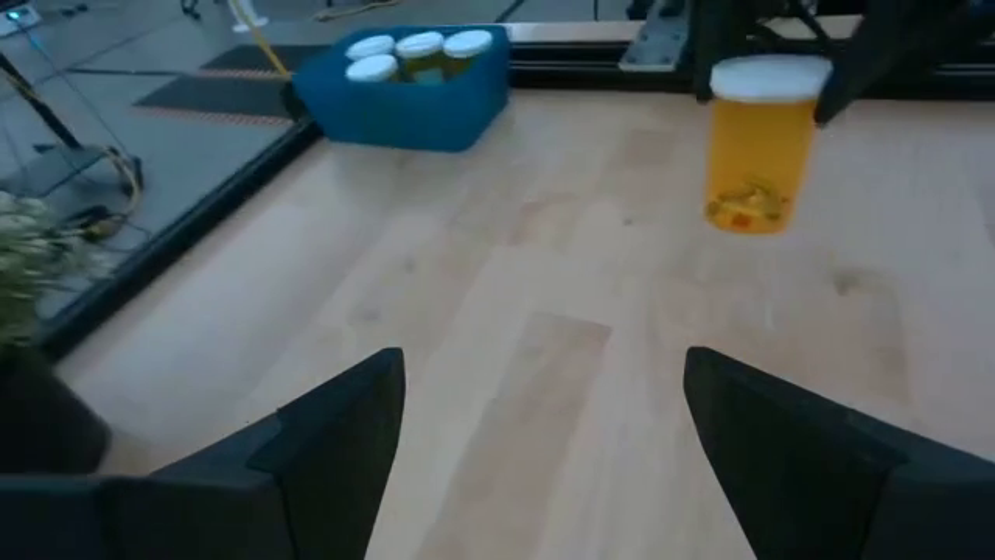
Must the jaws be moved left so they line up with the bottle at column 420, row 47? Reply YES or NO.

YES.

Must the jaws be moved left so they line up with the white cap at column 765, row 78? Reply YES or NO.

NO.

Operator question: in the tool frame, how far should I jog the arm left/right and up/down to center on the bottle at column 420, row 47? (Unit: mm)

left: 86, then up: 103

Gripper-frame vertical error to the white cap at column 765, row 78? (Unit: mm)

up: 64

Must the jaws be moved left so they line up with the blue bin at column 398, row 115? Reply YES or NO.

YES.

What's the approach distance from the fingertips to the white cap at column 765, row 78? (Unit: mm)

107

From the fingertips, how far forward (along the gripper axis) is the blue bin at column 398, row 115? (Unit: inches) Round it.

15

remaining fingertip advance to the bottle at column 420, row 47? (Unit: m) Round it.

0.41

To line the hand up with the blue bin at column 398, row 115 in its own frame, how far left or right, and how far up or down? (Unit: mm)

left: 102, then up: 44

